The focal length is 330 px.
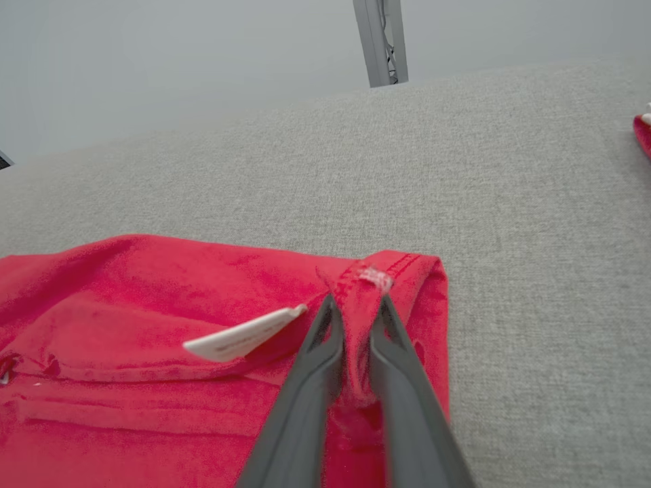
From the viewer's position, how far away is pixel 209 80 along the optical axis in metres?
0.674

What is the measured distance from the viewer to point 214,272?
15.3 cm

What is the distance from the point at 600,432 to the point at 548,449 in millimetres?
17

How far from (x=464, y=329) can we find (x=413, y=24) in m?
0.563

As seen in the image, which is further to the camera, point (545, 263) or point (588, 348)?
point (545, 263)

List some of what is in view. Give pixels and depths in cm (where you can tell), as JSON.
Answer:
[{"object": "red hem", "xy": [388, 267]}, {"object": "metal post", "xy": [380, 41], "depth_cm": 56.3}]

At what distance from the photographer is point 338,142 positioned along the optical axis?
0.251m

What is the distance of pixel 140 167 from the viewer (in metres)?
0.324

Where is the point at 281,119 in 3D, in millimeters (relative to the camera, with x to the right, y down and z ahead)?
(-40, -113, 319)

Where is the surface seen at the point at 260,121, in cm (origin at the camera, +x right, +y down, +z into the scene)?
(-6.1, -11.4, 32.7)

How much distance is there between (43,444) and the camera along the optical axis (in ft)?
0.440

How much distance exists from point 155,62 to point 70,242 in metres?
0.547

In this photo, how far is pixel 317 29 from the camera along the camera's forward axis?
568mm

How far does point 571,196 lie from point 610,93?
0.119 m

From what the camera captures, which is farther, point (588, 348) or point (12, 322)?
point (12, 322)

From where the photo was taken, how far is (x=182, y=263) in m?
0.160

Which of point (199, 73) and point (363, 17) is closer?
point (363, 17)

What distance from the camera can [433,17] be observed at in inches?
20.52
